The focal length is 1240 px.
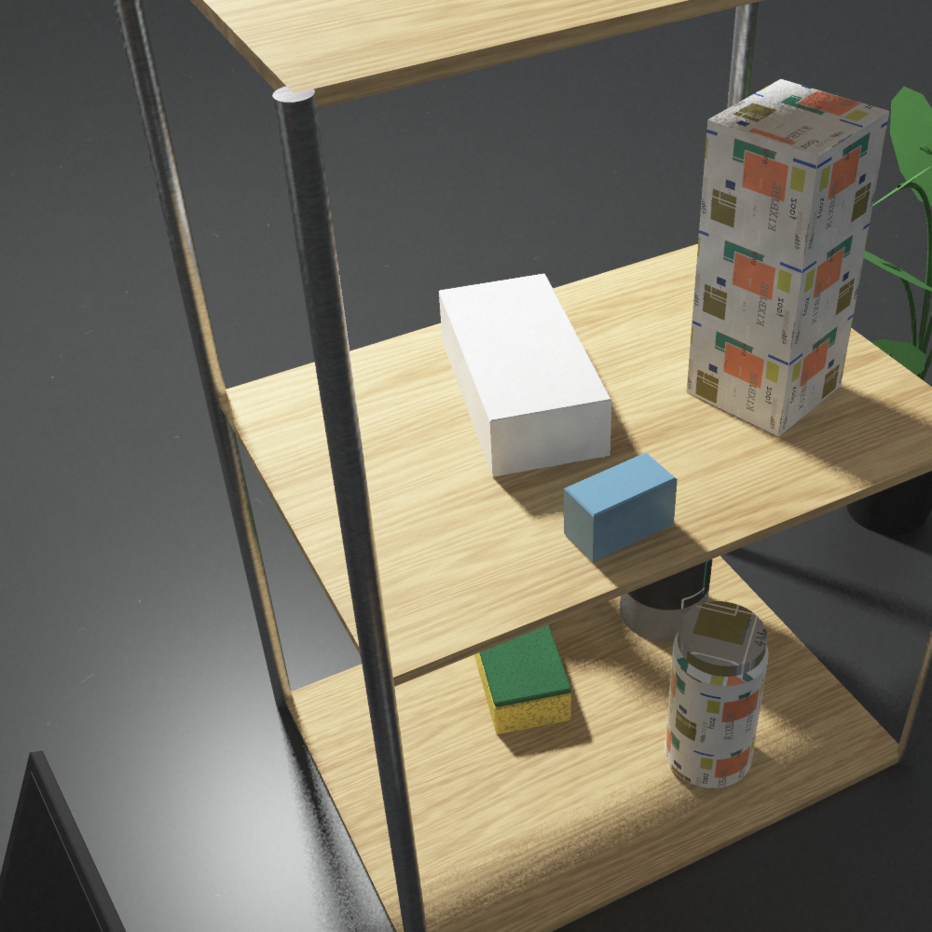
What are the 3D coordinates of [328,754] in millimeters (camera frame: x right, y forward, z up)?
(-110, 994, -231)

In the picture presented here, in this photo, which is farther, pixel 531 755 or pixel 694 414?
pixel 531 755

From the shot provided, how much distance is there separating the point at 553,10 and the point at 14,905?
25.02 inches

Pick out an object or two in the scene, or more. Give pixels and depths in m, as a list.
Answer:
- box (524, 376): 0.763 m
- jar (715, 693): 0.875 m

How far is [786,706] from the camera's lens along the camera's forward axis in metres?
1.008

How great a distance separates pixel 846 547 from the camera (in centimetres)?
115.5

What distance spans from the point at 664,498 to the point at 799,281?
145 mm

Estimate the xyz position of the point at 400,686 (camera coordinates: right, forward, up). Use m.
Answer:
(-0.055, 1.045, -0.186)

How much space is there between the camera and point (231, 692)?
41.66 inches

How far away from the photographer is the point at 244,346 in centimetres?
146.5

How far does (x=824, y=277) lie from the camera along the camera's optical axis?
72.1cm

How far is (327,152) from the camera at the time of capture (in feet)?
6.075

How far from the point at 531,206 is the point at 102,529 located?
2.523 ft

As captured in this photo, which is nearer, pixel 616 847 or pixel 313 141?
pixel 313 141

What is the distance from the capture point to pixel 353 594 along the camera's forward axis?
589mm

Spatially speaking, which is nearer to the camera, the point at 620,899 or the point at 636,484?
the point at 636,484

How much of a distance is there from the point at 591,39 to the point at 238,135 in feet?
5.020

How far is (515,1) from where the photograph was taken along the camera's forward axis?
495mm
